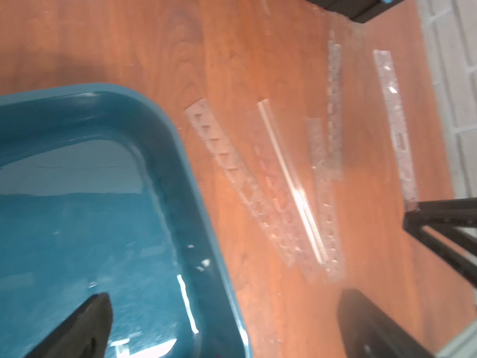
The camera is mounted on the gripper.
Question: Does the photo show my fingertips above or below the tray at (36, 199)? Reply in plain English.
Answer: The fingertips appear below the tray at (36, 199) in the photo.

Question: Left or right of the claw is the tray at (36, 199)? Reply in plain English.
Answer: The side of the gripper that the tray is on is the left.

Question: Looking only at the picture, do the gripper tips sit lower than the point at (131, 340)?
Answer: No.

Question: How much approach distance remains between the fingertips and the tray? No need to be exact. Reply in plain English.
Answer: Along the gripper's pointing direction, the tray lies ahead of the fingertips by 93mm.

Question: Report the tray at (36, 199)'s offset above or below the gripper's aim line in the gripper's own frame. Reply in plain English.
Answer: The gripper's vertical error to the tray at (36, 199), expressed in its own frame, is 26mm down.

